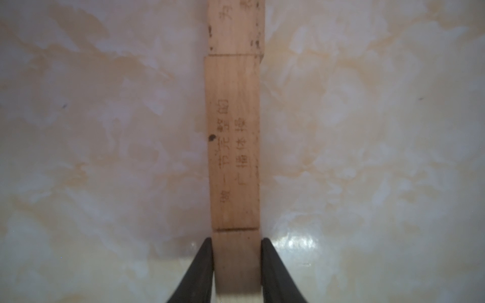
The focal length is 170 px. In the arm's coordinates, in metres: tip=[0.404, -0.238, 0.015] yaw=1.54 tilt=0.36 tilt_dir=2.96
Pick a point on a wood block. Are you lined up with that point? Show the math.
Wood block: at (235, 17)
Where the gripper would land: (237, 246)
Offset right in the image ~ -0.001 m
Offset up in the image ~ 0.103 m
Image right, in the arm's axes = (cos(yaw), sin(yaw)) = (cos(1.54), sin(1.54)) = (0.031, 1.000)
Image up, in the arm's axes = (-sin(yaw), cos(yaw)) = (-1.000, 0.031)
Move = offset right * image right + offset up * image up = -0.001 * (0.031, 1.000) + 0.103 * (-1.000, 0.031) = (-0.103, 0.002) m
Goal = tip + move = (0.404, -0.238) + (-0.103, 0.002) = (0.301, -0.236) m
Length of the move = sqrt((-0.103)**2 + 0.002**2) = 0.103 m
Lined up (within 0.02 m)? 0.103 >= 0.02, so no
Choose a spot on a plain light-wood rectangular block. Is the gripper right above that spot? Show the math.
Plain light-wood rectangular block: at (235, 157)
Where the gripper would land: (237, 246)
Offset right in the image ~ -0.002 m
Offset up in the image ~ 0.050 m
Image right, in the arm's axes = (cos(yaw), sin(yaw)) = (cos(1.54), sin(1.54)) = (0.031, 1.000)
Image up, in the arm's axes = (-sin(yaw), cos(yaw)) = (-1.000, 0.031)
Move = offset right * image right + offset up * image up = -0.002 * (0.031, 1.000) + 0.050 * (-1.000, 0.031) = (-0.050, 0.000) m
Goal = tip + move = (0.404, -0.238) + (-0.050, 0.000) = (0.354, -0.238) m
Length of the move = sqrt((-0.050)**2 + 0.000**2) = 0.050 m
Lined up (within 0.02 m)? 0.050 >= 0.02, so no
